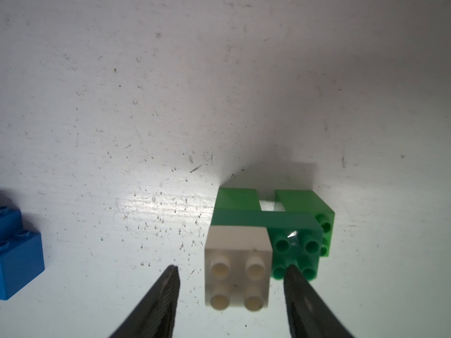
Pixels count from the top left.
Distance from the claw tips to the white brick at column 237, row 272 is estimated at 0.7 cm.
